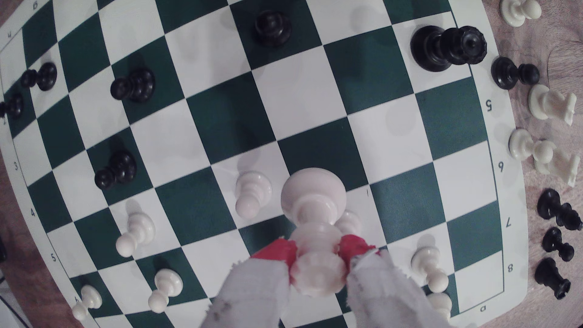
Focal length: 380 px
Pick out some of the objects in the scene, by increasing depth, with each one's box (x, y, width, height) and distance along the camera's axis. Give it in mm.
- white chess pawn: [281, 168, 66, 58]; 134 mm
- black chess pawn: [254, 10, 38, 37]; 149 mm
- black chess pawn: [411, 26, 76, 46]; 161 mm
- white chess knight: [509, 129, 71, 58]; 162 mm
- white chess pawn: [528, 84, 49, 42]; 169 mm
- black chess pawn: [20, 62, 37, 29]; 169 mm
- black chess pawn: [491, 57, 49, 33]; 170 mm
- black chess pawn: [110, 68, 45, 35]; 171 mm
- white chess pawn: [235, 172, 37, 48]; 182 mm
- black chess pawn: [94, 151, 43, 39]; 182 mm
- green and white chessboard: [0, 0, 528, 328]; 189 mm
- white chess pawn: [116, 213, 39, 44]; 191 mm
- black chess pawn: [537, 188, 46, 43]; 192 mm
- white chess pawn: [411, 247, 38, 46]; 198 mm
- white chess pawn: [148, 269, 35, 44]; 200 mm
- black chess pawn: [542, 227, 32, 34]; 201 mm
- black chess pawn: [534, 258, 37, 42]; 203 mm
- white chess pawn: [427, 293, 25, 29]; 206 mm
- white chess pawn: [72, 285, 30, 36]; 208 mm

